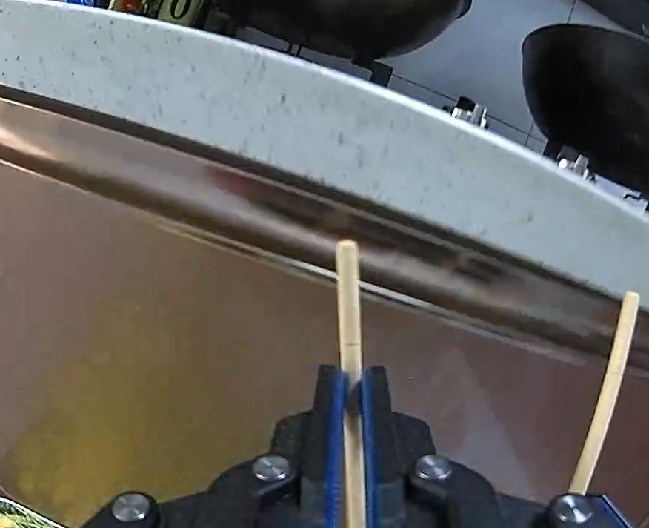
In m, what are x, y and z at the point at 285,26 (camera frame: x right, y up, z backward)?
(-0.043, 0.242, -0.421)

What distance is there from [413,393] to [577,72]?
38.8 cm

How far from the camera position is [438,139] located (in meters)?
0.175

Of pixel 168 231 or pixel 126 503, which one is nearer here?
pixel 126 503

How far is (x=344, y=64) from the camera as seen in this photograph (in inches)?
18.89

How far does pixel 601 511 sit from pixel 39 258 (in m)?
0.245

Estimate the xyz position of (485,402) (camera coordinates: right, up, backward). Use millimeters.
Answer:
(85, -74, -223)

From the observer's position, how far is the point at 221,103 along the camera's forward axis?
172 millimetres

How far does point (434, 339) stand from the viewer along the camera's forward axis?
21.1cm

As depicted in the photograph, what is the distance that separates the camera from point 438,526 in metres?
0.070

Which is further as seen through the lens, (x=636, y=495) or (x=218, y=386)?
(x=636, y=495)

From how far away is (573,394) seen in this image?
22.3 centimetres

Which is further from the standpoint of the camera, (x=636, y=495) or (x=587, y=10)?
(x=587, y=10)

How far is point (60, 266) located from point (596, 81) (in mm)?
488

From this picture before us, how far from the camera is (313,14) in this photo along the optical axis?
1.279ft

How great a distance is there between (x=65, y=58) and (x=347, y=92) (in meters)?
0.128

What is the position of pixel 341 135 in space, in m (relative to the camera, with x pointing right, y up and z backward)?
(0.007, 0.051, -0.176)

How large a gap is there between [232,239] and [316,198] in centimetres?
4.1

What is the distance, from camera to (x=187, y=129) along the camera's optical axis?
0.577 feet

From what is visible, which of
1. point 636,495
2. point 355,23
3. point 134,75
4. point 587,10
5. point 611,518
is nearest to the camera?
point 611,518

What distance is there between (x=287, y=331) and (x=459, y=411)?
101 millimetres

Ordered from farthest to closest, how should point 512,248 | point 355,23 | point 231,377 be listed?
point 355,23 → point 231,377 → point 512,248

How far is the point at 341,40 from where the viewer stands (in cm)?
42.4
